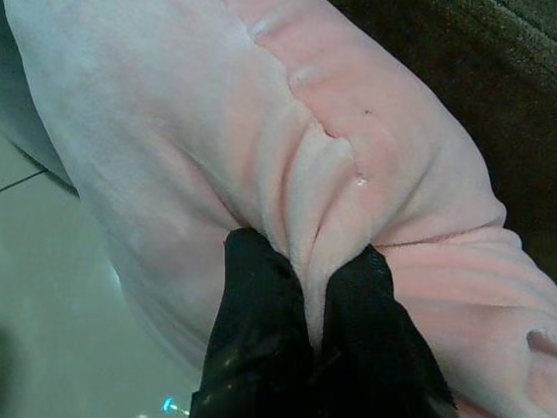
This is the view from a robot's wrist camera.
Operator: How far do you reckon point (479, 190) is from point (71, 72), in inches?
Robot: Close to 4.7 inches.
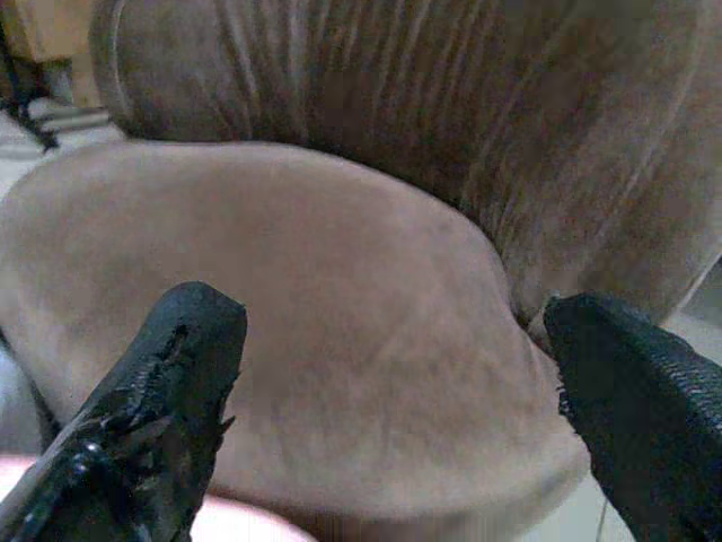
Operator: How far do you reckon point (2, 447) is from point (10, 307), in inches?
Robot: Close to 5.0 inches.
